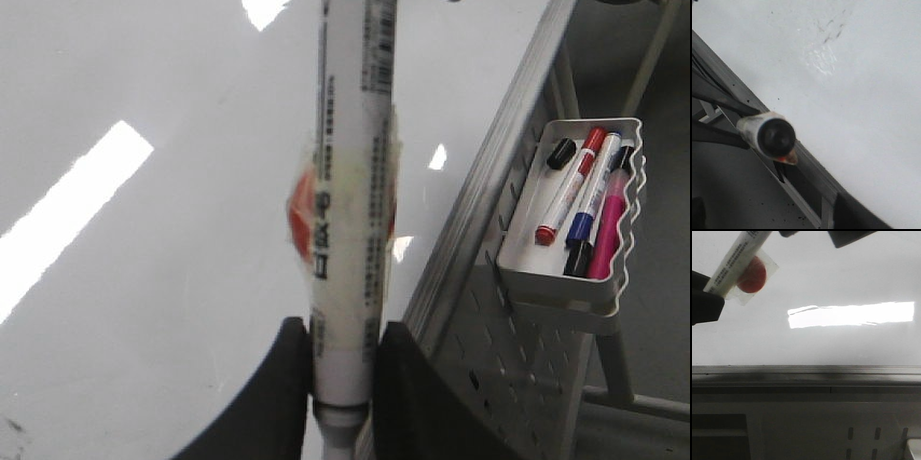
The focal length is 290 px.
Question: what in-plane offset gets the end effector aligned with the black rounded cap near (775, 136) in the wrist cam view
A rough figure will do. Reply in plain English.
Answer: Correction is 0.00 m right and 0.03 m up.

